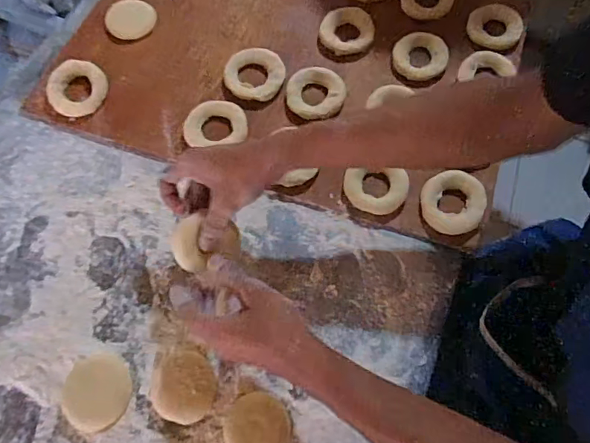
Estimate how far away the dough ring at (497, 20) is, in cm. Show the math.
Opposite edges: (465, 28), (525, 28)
Real span: about 8.3 cm
Apparent span = 525 - 465 = 60 px
Focal length: about 500 px
Distance from the camera = focal length * real span / apparent span = 500 * 8.3 / 60 = 69.2 cm
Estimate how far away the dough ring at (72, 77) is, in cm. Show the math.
Opposite edges: (44, 89), (108, 89)
Real span: about 8.1 cm
Apparent span = 108 - 44 = 64 px
Distance from the camera = focal length * real span / apparent span = 500 * 8.1 / 64 = 63.3 cm
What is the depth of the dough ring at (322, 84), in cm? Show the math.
Opposite edges: (285, 93), (346, 93)
Real span: about 7.9 cm
Apparent span = 346 - 285 = 61 px
Distance from the camera = focal length * real span / apparent span = 500 * 7.9 / 61 = 64.8 cm
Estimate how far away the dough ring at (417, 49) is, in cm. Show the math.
Opposite edges: (391, 57), (449, 57)
Real span: about 8.1 cm
Apparent span = 449 - 391 = 58 px
Distance from the camera = focal length * real span / apparent span = 500 * 8.1 / 58 = 69.8 cm
